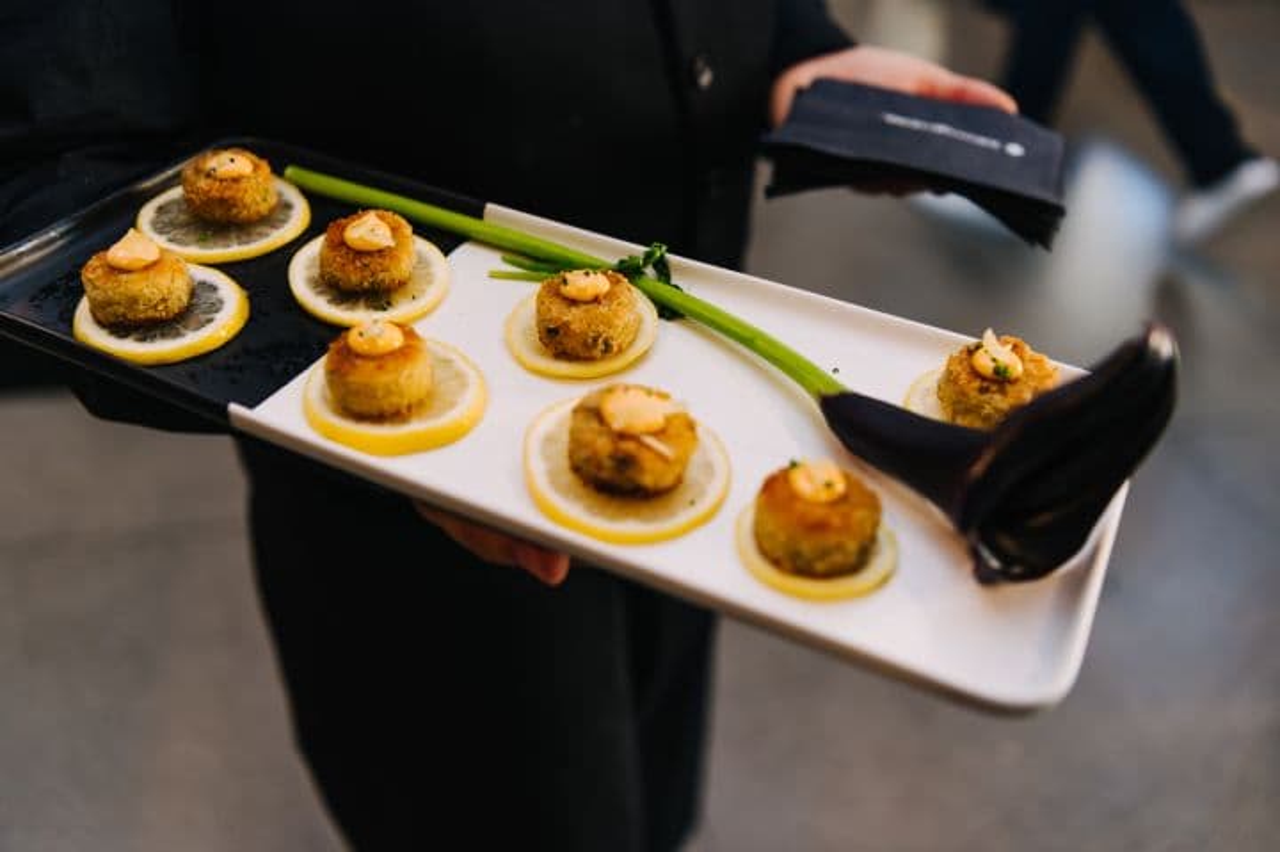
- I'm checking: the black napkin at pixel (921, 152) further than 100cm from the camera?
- nope
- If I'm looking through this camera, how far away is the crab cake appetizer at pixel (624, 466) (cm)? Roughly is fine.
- It's 49cm away.
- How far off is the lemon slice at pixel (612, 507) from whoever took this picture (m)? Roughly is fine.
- Maybe 0.50m.
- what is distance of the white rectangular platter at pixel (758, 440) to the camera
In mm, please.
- Looks like 526mm.
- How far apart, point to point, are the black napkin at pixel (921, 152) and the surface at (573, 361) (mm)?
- My estimate is 164mm.
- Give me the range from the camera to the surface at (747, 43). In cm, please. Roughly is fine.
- It's about 62cm away.
